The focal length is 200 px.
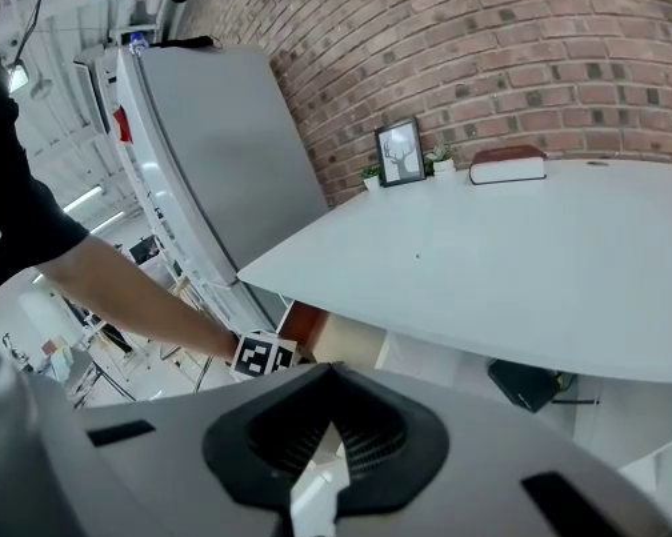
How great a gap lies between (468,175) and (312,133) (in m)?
0.652

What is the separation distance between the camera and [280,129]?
676mm

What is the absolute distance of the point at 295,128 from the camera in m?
0.725

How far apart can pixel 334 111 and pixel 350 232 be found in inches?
23.35

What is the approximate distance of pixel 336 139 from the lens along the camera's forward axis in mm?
733

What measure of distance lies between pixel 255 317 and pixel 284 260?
36.8cm

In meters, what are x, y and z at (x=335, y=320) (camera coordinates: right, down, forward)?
(-0.001, 0.142, 0.540)

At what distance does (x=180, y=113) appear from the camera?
16.45 inches

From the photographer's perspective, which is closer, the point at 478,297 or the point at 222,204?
the point at 478,297

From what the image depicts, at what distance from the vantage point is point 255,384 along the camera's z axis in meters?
0.080

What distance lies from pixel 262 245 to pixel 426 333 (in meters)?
0.629

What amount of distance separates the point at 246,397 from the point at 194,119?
0.746m

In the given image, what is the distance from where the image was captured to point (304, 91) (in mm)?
663

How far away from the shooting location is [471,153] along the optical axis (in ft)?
1.615

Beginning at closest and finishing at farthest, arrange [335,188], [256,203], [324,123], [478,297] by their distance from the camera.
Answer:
[478,297] < [256,203] < [324,123] < [335,188]

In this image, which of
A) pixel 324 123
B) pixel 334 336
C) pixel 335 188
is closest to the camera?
pixel 334 336

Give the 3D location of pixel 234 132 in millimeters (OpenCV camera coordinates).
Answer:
(-337, -452, 551)

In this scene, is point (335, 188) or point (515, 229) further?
point (335, 188)

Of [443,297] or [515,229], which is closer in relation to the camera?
[443,297]

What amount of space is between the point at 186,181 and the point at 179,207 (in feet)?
0.248

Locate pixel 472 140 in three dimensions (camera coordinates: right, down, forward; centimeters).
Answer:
(40.2, -37.3, 46.8)

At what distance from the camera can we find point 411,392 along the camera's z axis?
0.075 metres

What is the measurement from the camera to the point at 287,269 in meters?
0.361
